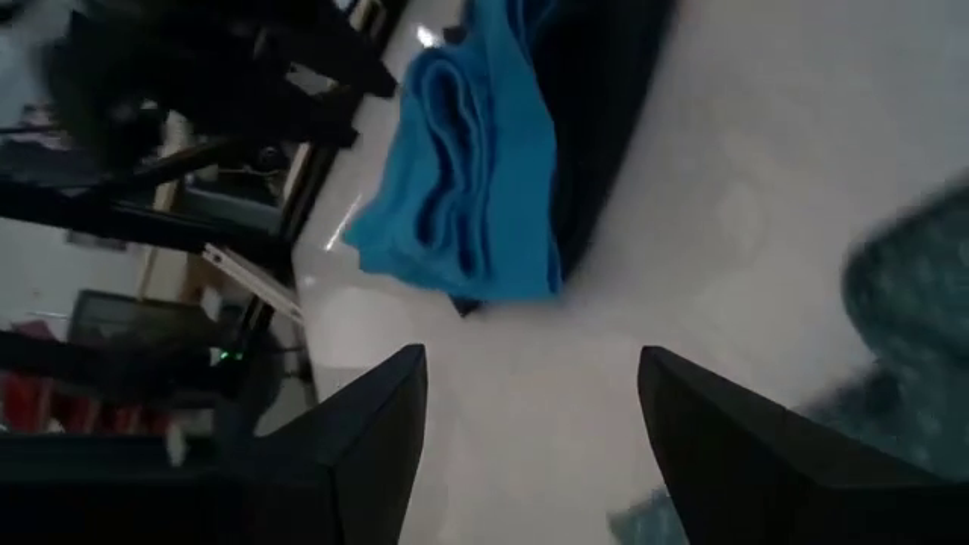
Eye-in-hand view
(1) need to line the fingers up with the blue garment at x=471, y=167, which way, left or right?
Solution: Left
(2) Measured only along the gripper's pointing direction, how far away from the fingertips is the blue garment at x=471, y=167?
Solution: 6.9 in
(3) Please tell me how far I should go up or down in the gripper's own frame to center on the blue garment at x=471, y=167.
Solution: Up by 0.6 in
